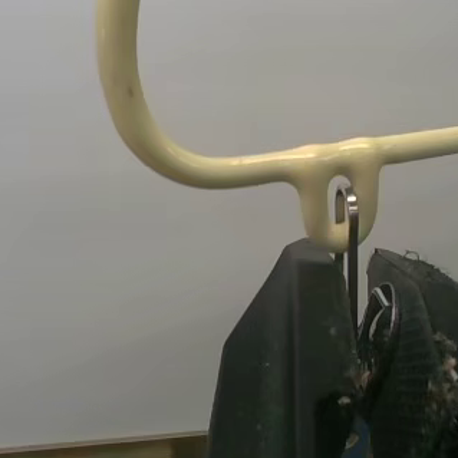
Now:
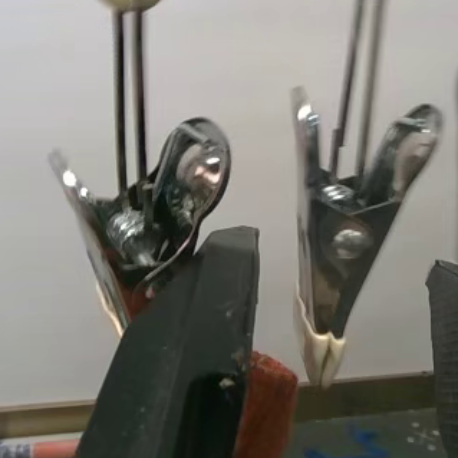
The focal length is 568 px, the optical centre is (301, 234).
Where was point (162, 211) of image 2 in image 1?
moved
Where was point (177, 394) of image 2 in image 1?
on the gripper
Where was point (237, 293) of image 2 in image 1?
on the gripper
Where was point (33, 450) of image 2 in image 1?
out of view
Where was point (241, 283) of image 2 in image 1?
on the gripper
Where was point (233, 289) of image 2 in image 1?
on the gripper
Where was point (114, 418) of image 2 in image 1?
on the gripper
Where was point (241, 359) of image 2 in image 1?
on the gripper
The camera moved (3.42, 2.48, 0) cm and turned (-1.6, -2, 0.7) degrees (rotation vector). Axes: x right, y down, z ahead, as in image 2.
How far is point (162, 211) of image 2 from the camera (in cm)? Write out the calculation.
In image 1: it moved, so can't triangulate
Depth ≈ 9.8 cm
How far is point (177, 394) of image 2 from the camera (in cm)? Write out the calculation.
In image 1: it moves with the camera, so can't triangulate
Depth ≈ 6.2 cm
